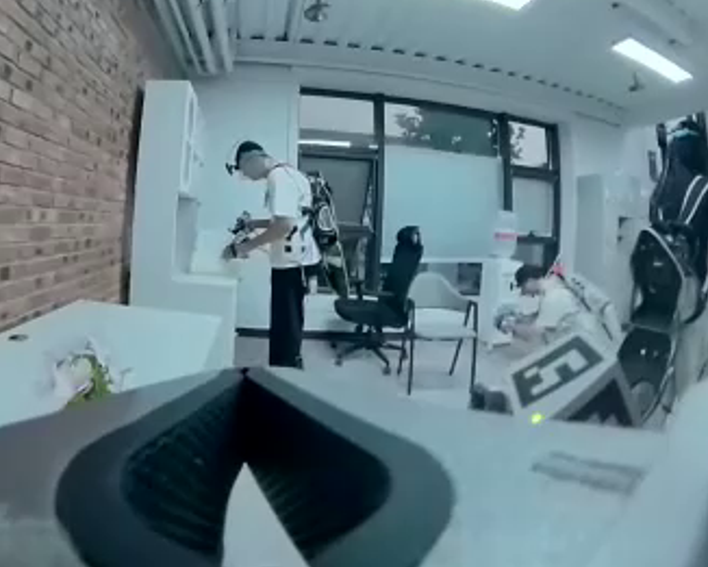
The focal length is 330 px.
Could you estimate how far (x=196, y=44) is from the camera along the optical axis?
1.876 metres

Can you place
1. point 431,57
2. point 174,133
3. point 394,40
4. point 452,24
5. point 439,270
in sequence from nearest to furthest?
point 174,133 → point 452,24 → point 394,40 → point 431,57 → point 439,270

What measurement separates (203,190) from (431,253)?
2.490m

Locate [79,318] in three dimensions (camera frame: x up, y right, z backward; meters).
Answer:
(-0.169, -0.866, -0.842)

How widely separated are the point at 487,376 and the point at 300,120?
2822 millimetres

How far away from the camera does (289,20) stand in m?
2.217

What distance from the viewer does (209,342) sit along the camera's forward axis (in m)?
0.944

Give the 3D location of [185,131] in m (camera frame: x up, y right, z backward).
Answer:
(0.798, -0.861, -1.445)

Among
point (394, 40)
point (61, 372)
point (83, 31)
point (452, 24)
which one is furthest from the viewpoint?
point (394, 40)

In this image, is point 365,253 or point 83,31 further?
point 365,253

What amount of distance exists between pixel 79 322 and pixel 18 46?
2.881ft

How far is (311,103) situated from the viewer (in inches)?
119.06

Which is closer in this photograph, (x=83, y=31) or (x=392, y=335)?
(x=83, y=31)

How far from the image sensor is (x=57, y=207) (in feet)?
2.574

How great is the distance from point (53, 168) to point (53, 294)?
456mm

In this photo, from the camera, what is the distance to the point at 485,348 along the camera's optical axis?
3.429m

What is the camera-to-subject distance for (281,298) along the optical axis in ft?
6.712

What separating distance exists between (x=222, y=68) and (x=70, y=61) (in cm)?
198.9

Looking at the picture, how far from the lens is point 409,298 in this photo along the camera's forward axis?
7.841 feet

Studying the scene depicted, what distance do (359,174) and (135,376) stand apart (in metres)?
3.119

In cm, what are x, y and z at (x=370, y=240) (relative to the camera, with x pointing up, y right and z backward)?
(44.7, 17.8, -355.9)

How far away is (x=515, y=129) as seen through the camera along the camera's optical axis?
3887 mm

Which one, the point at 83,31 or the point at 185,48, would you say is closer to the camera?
the point at 83,31
